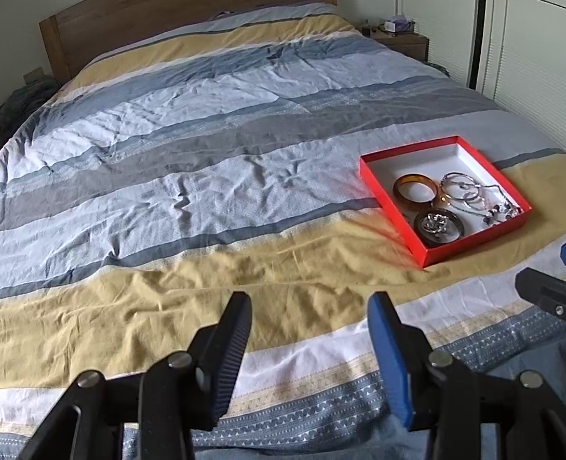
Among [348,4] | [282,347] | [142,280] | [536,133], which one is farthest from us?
[348,4]

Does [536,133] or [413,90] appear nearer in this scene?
[536,133]

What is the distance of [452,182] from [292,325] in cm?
34.5

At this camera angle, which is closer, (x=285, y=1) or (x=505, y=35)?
(x=505, y=35)

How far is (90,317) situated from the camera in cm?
36.0

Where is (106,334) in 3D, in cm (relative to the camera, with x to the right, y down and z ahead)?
(-22.5, 13.2, 34.4)

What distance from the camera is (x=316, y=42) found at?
1222 millimetres

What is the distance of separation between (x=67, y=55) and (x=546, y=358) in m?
2.343

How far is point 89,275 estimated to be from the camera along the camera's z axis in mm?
417

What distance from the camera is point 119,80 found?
46.42 inches

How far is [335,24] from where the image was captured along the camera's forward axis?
1348mm

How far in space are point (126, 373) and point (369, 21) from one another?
2317 mm

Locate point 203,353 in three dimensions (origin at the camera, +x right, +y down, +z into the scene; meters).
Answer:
(-0.024, 0.037, 0.090)

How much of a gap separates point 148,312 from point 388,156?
42.6 centimetres

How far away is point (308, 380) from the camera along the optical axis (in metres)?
0.283

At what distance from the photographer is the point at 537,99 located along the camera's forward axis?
0.993 metres

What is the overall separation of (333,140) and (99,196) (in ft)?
1.546

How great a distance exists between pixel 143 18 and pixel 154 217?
5.355 ft

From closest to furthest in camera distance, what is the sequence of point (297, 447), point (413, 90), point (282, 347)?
point (297, 447) → point (282, 347) → point (413, 90)

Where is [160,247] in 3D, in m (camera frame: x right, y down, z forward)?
(-0.179, 0.026, 0.441)

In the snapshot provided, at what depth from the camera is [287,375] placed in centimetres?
29.0

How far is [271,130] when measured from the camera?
0.644 meters

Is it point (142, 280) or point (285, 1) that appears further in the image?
point (285, 1)
